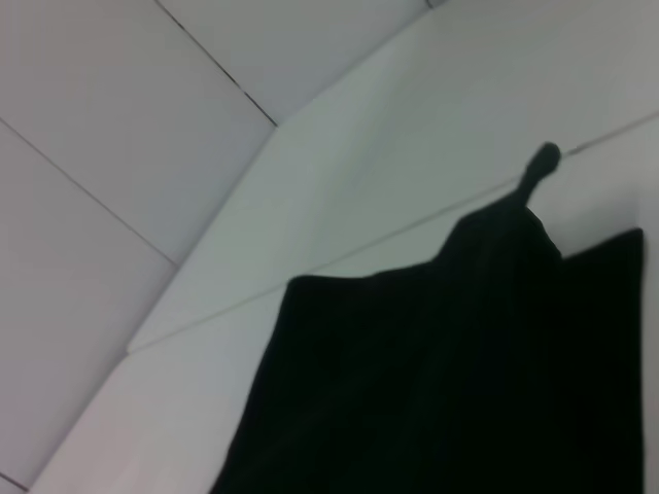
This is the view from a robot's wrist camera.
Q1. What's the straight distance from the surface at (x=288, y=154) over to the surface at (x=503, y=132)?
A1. 56.4 centimeters.

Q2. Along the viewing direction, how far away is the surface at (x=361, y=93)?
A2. 95.5 centimeters.

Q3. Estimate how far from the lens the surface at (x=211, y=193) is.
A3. 110.7 centimeters.

